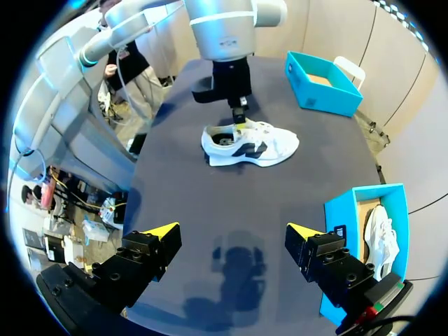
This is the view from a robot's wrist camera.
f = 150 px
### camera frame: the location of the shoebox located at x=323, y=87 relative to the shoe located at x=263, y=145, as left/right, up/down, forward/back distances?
26.5 centimeters right, 25.4 centimeters up, 3.4 centimeters forward

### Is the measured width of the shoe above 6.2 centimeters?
yes

